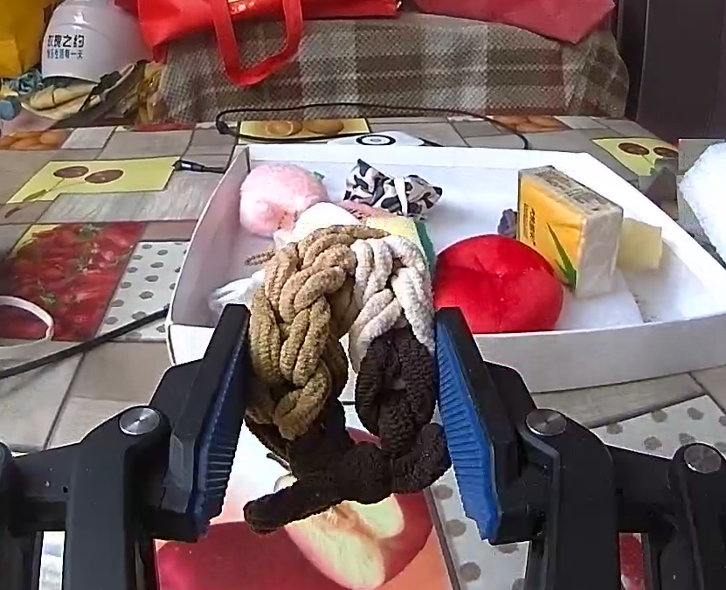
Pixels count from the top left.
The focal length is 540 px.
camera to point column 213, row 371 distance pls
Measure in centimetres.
9.2
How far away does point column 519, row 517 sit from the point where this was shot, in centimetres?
7.2
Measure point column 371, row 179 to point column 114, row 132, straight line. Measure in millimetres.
396
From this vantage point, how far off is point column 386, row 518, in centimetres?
19.1
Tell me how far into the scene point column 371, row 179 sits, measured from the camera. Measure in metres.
0.367
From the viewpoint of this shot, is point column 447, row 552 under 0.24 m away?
yep
